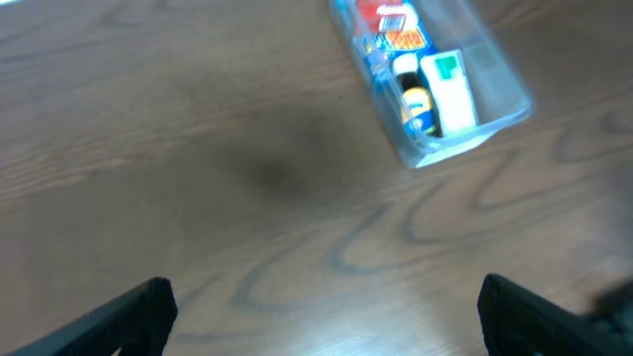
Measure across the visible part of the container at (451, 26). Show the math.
Physical size ≈ 16.0 cm
Opposite edges: (369, 89), (489, 33)
Size in pixels = √((489 − 369)² + (89 − 33)²) = 132 px
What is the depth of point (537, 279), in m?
0.38
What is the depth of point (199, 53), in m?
0.48
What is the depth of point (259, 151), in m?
0.43
